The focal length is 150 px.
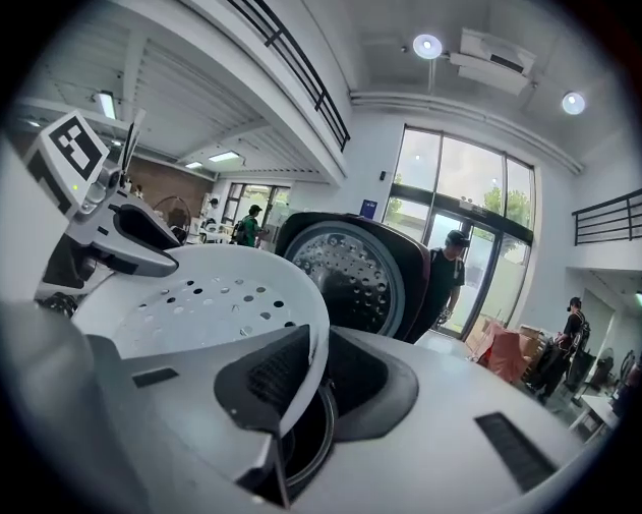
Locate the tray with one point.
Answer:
(200, 301)

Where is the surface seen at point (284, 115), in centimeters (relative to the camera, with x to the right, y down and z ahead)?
(-42.9, -165.0, 137.6)

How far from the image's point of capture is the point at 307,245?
0.275 metres

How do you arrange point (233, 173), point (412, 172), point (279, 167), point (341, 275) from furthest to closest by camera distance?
point (233, 173) > point (279, 167) > point (412, 172) > point (341, 275)

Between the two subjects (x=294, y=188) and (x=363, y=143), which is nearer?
(x=363, y=143)

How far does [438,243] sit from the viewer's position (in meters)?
2.676

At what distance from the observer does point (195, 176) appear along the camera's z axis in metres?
4.466

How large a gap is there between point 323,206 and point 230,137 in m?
2.315

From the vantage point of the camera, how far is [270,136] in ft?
7.266

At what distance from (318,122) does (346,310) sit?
2.512 m

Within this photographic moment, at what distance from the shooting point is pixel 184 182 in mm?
4187

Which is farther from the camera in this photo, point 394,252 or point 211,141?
point 211,141

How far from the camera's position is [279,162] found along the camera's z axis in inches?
128.84

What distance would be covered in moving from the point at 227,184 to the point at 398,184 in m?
5.891

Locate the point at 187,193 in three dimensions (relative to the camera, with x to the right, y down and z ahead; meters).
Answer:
(-5.009, -2.336, 4.428)

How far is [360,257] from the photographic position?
0.225 m

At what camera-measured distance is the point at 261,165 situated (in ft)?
12.023

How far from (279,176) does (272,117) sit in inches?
102.46
